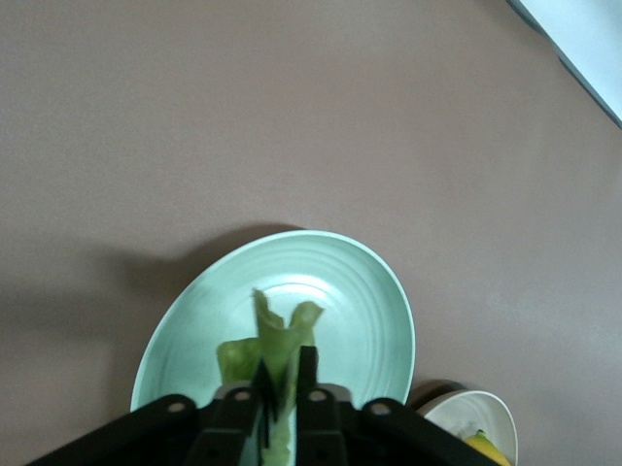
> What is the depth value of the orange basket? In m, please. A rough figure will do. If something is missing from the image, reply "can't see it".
can't see it
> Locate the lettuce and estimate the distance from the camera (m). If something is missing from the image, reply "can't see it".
(277, 334), 0.14 m
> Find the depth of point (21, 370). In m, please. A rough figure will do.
0.19
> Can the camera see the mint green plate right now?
yep
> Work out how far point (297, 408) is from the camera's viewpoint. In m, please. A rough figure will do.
0.11
